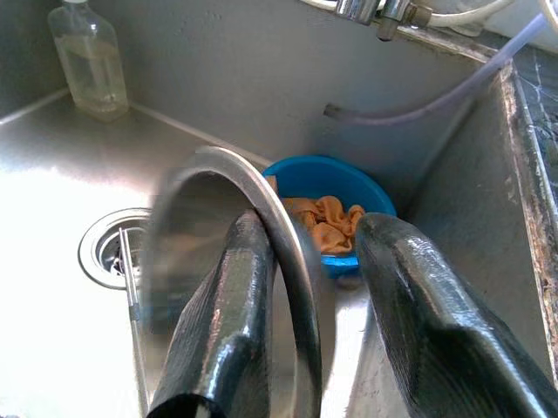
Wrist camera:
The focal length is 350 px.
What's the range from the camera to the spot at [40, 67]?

About 461 mm.

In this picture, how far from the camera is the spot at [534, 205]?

About 165 mm.

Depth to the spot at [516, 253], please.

About 157 mm.

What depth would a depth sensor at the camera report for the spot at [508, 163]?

About 204 mm.

